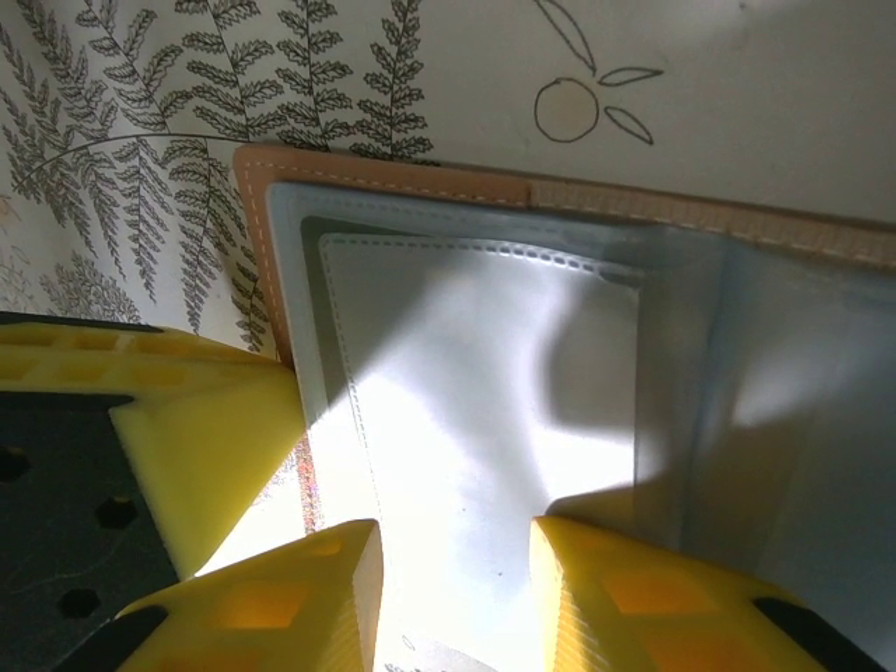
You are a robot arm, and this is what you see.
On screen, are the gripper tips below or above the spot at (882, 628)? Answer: above
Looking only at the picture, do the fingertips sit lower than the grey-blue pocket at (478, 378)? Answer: yes
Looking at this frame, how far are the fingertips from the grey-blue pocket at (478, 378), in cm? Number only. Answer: 3.0
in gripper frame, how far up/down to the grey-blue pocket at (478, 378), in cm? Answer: 2.9 up
